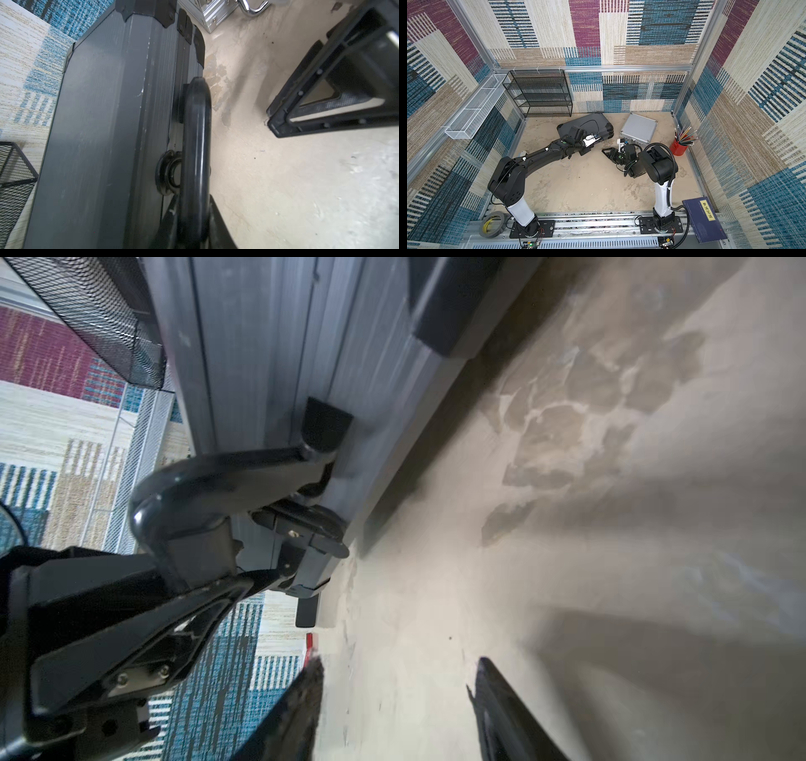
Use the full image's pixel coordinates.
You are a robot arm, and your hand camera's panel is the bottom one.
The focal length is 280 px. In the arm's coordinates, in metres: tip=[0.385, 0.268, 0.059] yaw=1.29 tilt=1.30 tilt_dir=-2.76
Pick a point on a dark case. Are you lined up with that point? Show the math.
Dark case: pixel (271, 343)
Going straight down, the gripper lands at: (507, 664)
Offset right in the picture ≈ 0.017 m (measured in the arm's xy plane; from this camera angle, the point appears left of the landing spot)
Offset up in the picture ≈ 0.094 m
Picture right, in the arm's axes = (cos(yaw), sin(yaw)) = (cos(1.29), sin(1.29)) = (0.277, 0.961)
Picture up, in the arm's axes = (-sin(yaw), cos(yaw)) = (-0.961, 0.277)
Move = offset right * picture right + offset up * picture up = 0.017 * (0.277, 0.961) + 0.094 * (-0.961, 0.277) = (-0.086, 0.042) m
Goal = tip + move = (0.385, 0.268) + (-0.086, 0.042) = (0.299, 0.310) m
Length of the move = sqrt((-0.086)^2 + 0.042^2) = 0.096 m
Lined up (within 0.02 m)? 0.096 >= 0.02, so no
